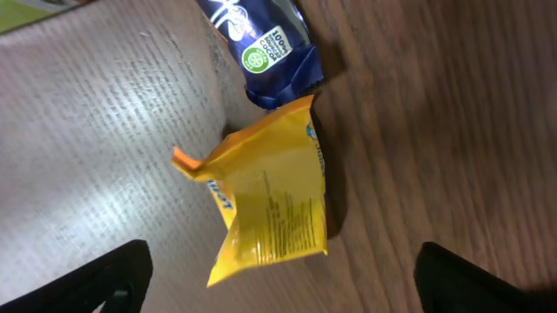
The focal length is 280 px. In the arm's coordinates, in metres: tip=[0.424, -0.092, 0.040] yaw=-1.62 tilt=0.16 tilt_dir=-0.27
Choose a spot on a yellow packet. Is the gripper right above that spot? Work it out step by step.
Yellow packet: pixel (262, 170)
Where the gripper would land: (276, 222)
Offset right in the image ≈ -0.005 m
Offset up in the image ≈ 0.023 m
Image right, in the arm's axes = (cos(yaw), sin(yaw)) = (cos(-1.62), sin(-1.62)) = (-0.049, -0.999)
Image up, in the arm's axes = (-sin(yaw), cos(yaw)) = (0.999, -0.049)
Move = offset right × image right + offset up × image up = -0.005 × (-0.049, -0.999) + 0.023 × (0.999, -0.049) = (0.023, 0.004) m
Target = tip + move = (0.424, -0.092) + (0.023, 0.004) = (0.447, -0.088) m
Distance to move = √(0.023² + 0.004²) = 0.023 m
Lined up (within 0.02 m)? 0.023 ≥ 0.02, so no
